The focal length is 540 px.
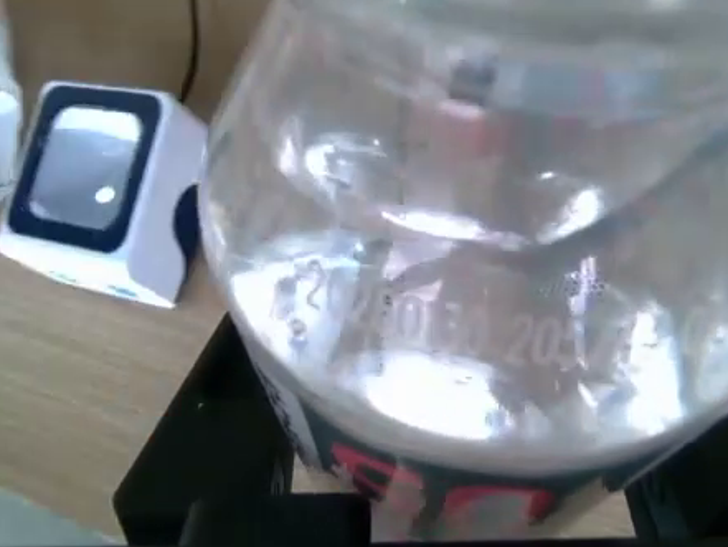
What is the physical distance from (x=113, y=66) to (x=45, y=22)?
9.0cm

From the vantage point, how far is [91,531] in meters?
0.295

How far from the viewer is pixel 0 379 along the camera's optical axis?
0.353 metres

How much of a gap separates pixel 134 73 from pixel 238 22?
80 millimetres

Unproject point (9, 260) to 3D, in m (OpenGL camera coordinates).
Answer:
(-0.247, 0.009, -0.384)

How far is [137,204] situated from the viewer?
0.886 ft

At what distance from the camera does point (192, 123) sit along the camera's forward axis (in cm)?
29.8

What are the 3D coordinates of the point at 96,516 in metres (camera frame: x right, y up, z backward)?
(-0.143, -0.130, -0.295)

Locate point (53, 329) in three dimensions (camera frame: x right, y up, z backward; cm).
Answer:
(-19.9, -3.6, -35.5)

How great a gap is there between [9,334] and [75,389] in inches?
2.85

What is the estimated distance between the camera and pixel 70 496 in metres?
0.305

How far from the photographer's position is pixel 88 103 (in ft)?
0.933

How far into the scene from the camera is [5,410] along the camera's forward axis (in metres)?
0.342

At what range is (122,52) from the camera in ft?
1.272

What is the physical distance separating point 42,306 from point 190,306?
0.378ft

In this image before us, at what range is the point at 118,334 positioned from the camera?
338 millimetres
